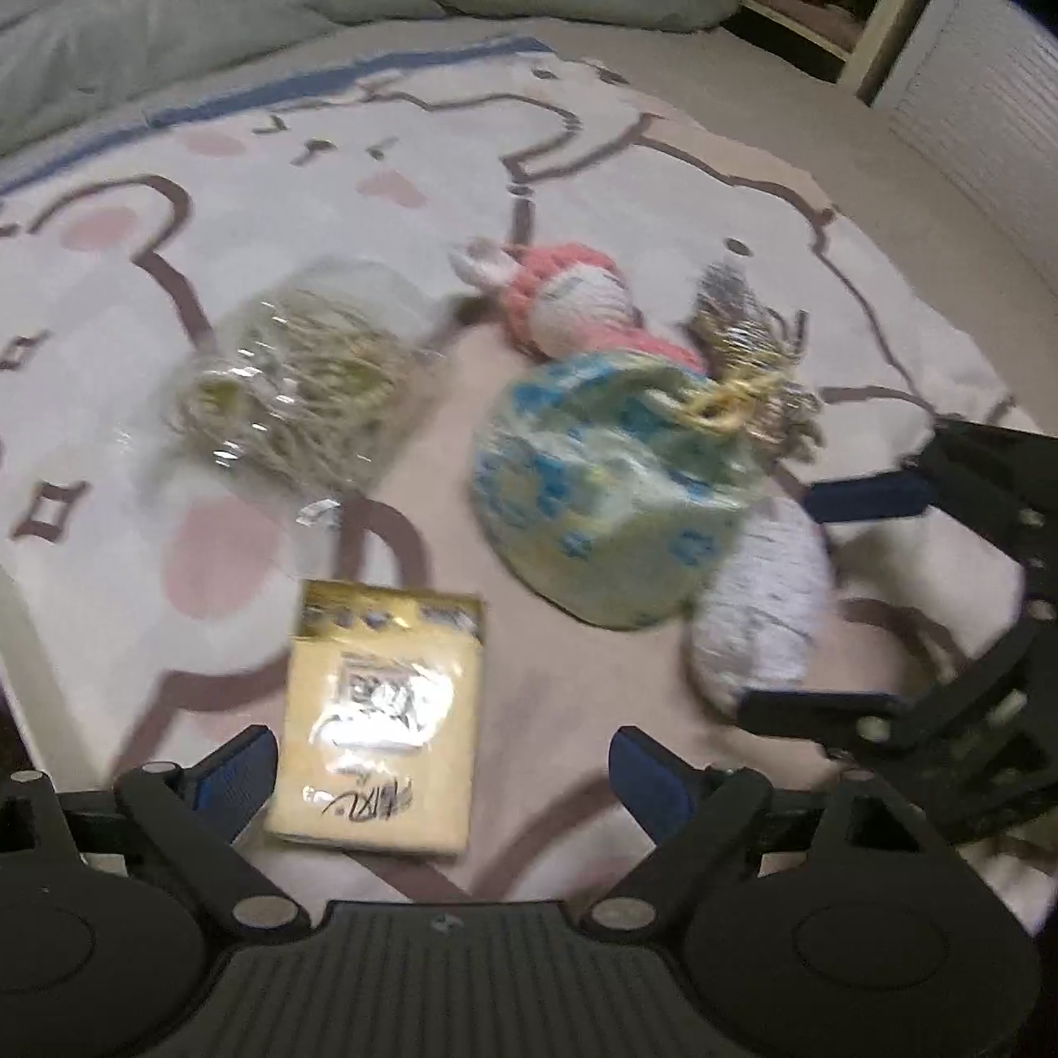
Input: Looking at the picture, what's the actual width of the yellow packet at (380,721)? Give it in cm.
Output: ~5.0 cm.
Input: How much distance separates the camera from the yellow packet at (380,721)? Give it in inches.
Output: ~6.1 in.
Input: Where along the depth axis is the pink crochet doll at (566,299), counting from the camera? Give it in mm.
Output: ~219 mm.
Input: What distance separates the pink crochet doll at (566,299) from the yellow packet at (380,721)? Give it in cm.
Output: ~17.6 cm.
